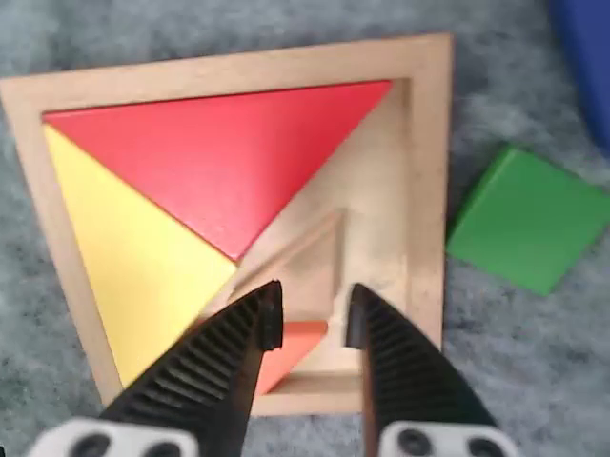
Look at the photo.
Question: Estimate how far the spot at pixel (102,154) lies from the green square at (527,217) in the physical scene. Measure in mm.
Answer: Approx. 125 mm.

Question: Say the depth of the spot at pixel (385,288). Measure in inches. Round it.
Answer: Approx. 6 in.

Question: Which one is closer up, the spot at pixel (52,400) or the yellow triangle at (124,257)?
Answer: The yellow triangle at (124,257).

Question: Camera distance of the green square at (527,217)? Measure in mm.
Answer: Approx. 125 mm.

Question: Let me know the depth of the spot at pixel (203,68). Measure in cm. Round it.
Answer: Approx. 12 cm.

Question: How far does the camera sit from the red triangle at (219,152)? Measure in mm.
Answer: Approx. 125 mm.

